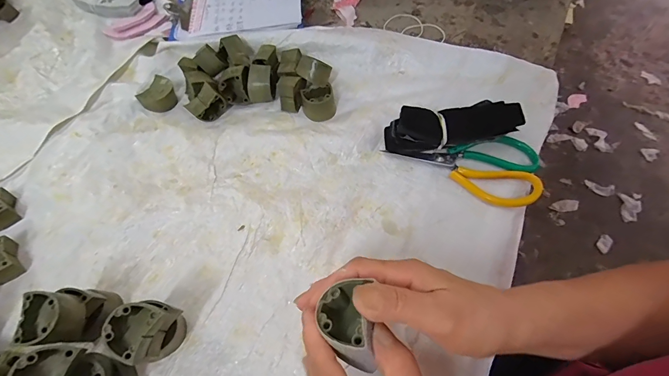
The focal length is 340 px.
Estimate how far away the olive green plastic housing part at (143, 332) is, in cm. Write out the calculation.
Opposite edges: (102, 332), (186, 332)
Actual size ~ 7.9 cm
Size in pixels = 186 - 102 = 84 px
Depth = focal length * actual size / size in pixels = 340 * 7.9 / 84 = 32.0 cm
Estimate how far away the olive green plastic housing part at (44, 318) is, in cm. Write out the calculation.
Opposite edges: (18, 322), (85, 321)
Actual size ~ 6.0 cm
Size in pixels = sqrt((85 - 18)**2 + (322 - 321)**2) = 67 px
Depth = focal length * actual size / size in pixels = 340 * 6.0 / 67 = 30.4 cm
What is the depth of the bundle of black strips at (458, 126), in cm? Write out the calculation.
Opposite edges: (384, 131), (525, 122)
Actual size ~ 18.4 cm
Size in pixels = sqrt((525 - 384)**2 + (131 - 122)**2) = 141 px
Depth = focal length * actual size / size in pixels = 340 * 18.4 / 141 = 44.4 cm
